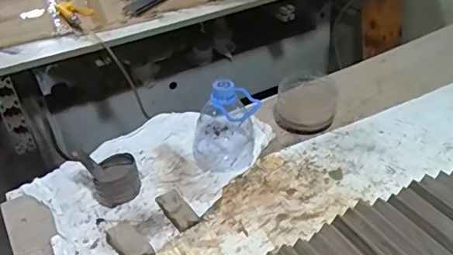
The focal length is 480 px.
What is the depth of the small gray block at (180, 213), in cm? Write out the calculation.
Endpoints: (163, 193), (191, 226)
True size ~ 6.0 cm
Size in pixels = sqrt((191 - 163)**2 + (226 - 193)**2) = 43 px
Depth = focal length * true size / size in pixels = 480 * 6.0 / 43 = 67.0 cm
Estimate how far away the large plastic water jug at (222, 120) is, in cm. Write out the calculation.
Endpoints: (230, 79), (216, 172)
True size ~ 14.2 cm
Size in pixels = sqrt((230 - 216)**2 + (172 - 79)**2) = 94 px
Depth = focal length * true size / size in pixels = 480 * 14.2 / 94 = 72.5 cm
